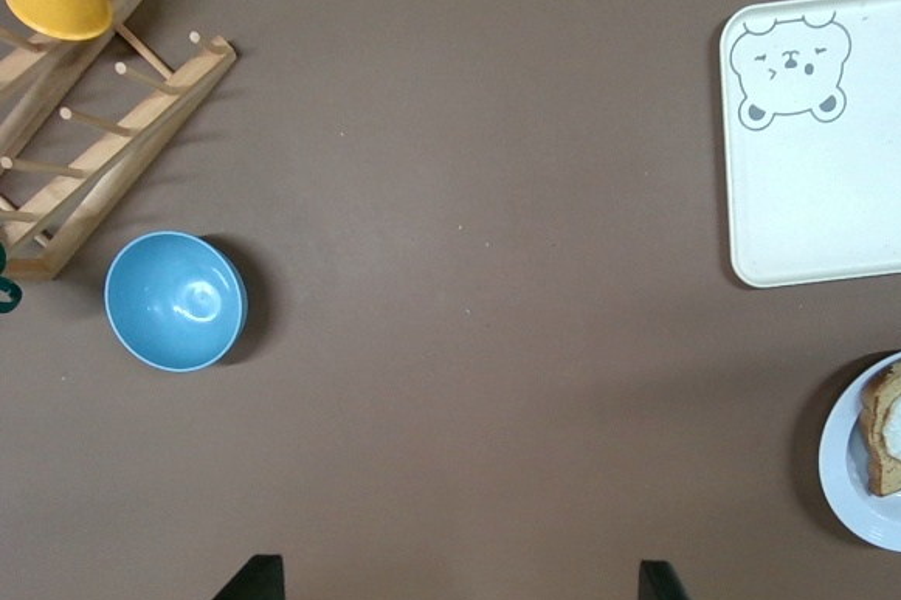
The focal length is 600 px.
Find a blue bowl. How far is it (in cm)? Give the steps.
Pixel: (174, 290)
Edge pixels: (123, 249), (225, 351)
Size in pixels = √((225 − 123)² + (351 − 249)²) = 144 px
Physical size ≈ 13.2 cm
Depth = focal length × physical size / size in pixels = 600 × 13.2 / 144 = 55.0 cm
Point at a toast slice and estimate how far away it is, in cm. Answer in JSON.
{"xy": [890, 475], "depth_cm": 61.2}
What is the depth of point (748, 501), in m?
0.654
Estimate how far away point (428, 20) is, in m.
0.578
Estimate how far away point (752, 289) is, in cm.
61.5
